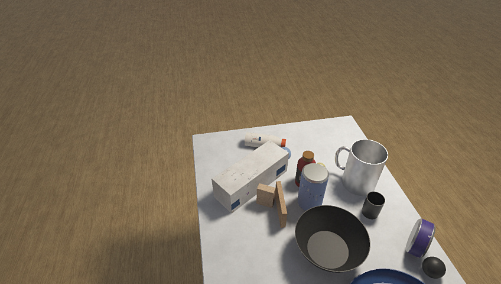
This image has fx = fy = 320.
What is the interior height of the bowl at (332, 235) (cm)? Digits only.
5.8
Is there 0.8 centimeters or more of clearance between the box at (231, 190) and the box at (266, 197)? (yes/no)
yes
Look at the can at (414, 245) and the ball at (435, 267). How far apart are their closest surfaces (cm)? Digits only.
0.5
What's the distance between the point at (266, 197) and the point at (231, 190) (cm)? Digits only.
9.8
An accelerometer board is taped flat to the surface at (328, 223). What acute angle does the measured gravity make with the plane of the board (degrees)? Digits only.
35
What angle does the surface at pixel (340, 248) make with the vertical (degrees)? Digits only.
90
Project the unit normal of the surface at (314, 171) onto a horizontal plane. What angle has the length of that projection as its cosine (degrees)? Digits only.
90
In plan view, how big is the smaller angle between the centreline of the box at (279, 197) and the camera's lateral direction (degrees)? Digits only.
85
